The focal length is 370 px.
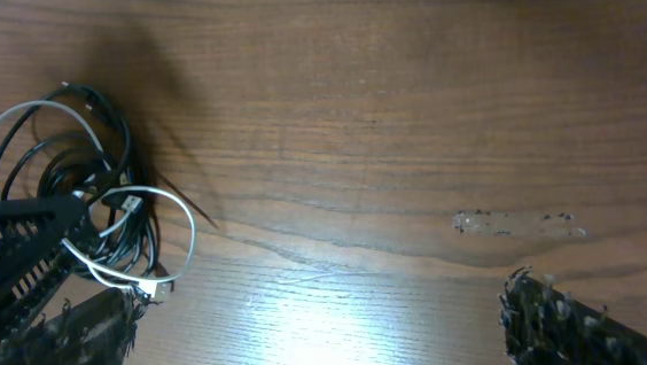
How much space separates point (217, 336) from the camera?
0.31 metres

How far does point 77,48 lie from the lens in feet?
1.03

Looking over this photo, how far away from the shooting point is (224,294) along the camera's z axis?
11.97 inches

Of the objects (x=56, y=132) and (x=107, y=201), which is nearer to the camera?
(x=107, y=201)

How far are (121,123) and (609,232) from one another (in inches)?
14.25

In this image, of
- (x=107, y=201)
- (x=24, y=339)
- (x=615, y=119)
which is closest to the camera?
(x=24, y=339)

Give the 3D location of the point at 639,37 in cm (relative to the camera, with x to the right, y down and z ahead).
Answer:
(19.0, -8.7, 23.0)

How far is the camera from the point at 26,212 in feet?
0.64

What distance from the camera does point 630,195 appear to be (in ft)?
0.78

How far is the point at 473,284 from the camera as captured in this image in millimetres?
262

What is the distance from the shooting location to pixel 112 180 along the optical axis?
0.936 ft

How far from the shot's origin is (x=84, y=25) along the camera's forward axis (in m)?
0.31

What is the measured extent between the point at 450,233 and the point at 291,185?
0.391 ft

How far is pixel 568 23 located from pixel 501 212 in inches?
4.94

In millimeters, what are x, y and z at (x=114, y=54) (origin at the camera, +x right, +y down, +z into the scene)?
(-177, -108, 308)

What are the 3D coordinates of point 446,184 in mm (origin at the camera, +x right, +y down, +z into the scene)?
(85, 1, 260)

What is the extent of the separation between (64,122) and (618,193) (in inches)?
16.98

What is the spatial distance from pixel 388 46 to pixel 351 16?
0.112ft

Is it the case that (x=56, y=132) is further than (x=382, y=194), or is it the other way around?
(x=56, y=132)

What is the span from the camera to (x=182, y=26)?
29.2 cm

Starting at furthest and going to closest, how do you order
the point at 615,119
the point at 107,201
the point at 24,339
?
the point at 107,201 → the point at 615,119 → the point at 24,339

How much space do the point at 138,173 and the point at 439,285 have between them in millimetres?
248
